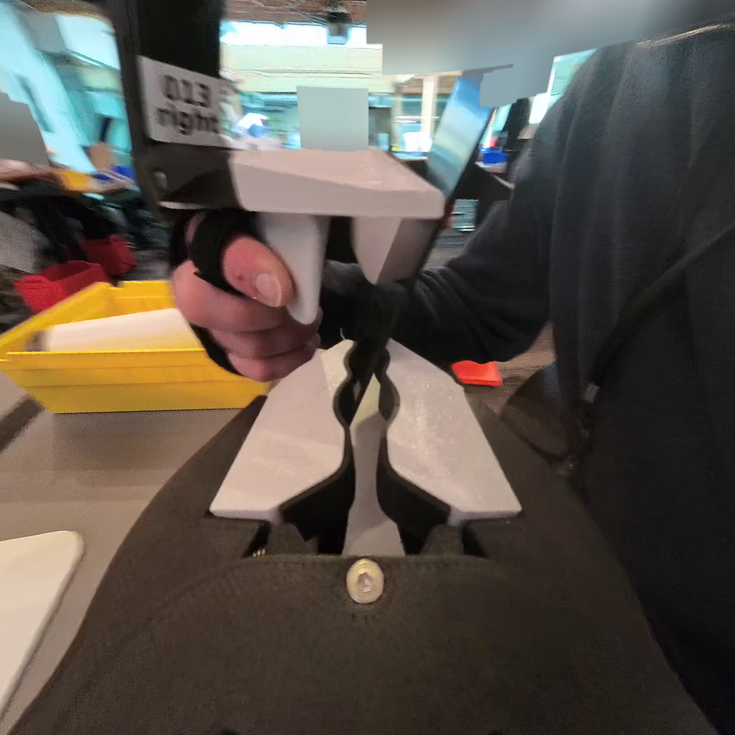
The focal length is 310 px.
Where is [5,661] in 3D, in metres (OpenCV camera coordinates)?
(-0.243, 0.197, 0.206)

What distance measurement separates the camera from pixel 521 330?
14.48 inches

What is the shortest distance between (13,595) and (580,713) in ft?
1.257

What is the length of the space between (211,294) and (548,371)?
335 millimetres

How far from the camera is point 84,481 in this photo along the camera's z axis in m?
0.322

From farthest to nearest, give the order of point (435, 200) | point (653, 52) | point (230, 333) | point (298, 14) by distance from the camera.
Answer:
point (298, 14), point (653, 52), point (230, 333), point (435, 200)

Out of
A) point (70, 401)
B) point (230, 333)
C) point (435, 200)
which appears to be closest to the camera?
point (435, 200)

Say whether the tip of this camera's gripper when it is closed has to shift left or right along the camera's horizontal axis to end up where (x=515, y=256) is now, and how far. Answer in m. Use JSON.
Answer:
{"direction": "right", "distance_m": 0.155}

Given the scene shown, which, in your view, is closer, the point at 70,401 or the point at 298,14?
the point at 70,401

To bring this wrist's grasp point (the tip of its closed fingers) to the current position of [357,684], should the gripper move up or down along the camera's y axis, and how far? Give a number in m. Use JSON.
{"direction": "down", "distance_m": 0.051}

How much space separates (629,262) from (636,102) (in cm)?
10.5

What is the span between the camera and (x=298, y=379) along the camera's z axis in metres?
0.101

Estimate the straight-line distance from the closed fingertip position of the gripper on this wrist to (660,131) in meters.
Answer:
0.247

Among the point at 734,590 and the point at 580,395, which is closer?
the point at 734,590

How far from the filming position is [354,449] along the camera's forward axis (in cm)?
34.9

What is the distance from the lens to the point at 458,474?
2.76 inches

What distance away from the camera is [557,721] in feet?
0.121

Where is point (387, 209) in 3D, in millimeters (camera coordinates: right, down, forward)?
(5, -38, 75)

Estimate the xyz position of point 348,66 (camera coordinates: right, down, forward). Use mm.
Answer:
(-284, -4599, 4717)

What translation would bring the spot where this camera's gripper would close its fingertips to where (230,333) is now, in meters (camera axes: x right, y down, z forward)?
(-0.071, -0.007, 0.016)

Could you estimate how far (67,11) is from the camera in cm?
413.4

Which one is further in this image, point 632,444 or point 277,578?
point 632,444

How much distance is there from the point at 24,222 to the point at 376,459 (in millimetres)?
3656

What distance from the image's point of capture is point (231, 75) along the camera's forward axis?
14.997 feet

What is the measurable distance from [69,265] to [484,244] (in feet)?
10.006

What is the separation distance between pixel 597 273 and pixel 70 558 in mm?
489

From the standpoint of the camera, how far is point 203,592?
4.8 cm
